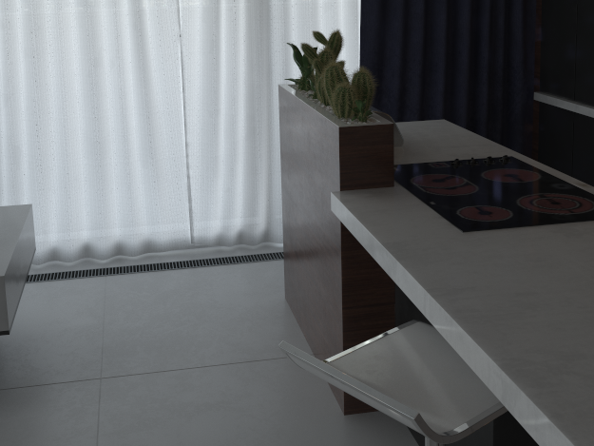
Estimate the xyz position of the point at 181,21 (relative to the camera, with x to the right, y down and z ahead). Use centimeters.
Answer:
(-58, -100, 408)

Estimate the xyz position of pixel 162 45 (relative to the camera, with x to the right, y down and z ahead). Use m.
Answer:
(-0.67, -0.88, 4.09)

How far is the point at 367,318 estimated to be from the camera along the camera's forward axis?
2.78 metres

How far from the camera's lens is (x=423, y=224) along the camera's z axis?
89.8 inches

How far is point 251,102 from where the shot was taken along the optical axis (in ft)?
14.0

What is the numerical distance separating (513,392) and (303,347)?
1.93 m

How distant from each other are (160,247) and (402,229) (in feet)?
7.77

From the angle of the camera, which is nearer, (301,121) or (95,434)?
(95,434)

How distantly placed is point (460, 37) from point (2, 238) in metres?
2.52

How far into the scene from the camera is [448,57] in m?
4.42

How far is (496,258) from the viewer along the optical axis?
6.62 feet

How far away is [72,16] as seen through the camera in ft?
13.2

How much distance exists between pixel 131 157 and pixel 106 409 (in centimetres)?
163

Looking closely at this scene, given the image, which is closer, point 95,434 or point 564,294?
point 564,294

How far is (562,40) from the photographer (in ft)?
13.6

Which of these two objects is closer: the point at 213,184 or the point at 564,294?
the point at 564,294

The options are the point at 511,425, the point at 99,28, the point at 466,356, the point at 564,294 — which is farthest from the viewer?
the point at 99,28

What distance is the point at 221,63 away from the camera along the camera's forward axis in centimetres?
421

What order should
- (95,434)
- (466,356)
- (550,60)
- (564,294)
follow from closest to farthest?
1. (466,356)
2. (564,294)
3. (95,434)
4. (550,60)

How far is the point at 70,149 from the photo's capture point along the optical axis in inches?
163

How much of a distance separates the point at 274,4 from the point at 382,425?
2259 millimetres

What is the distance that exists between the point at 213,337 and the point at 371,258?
99cm

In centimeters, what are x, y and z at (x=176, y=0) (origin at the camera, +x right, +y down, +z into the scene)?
(-60, -110, 404)
